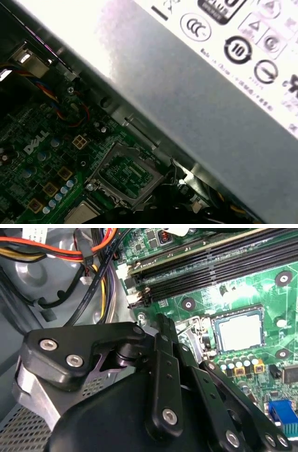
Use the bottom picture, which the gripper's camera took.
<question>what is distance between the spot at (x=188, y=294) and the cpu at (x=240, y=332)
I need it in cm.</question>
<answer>5.8</answer>
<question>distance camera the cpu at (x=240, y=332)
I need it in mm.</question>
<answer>165</answer>
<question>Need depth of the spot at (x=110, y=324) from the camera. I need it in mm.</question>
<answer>105</answer>
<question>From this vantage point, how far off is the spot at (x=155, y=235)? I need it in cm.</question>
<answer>13.6</answer>
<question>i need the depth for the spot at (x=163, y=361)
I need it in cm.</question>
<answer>9.4</answer>
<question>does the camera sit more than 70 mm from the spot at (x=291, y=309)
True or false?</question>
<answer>true</answer>
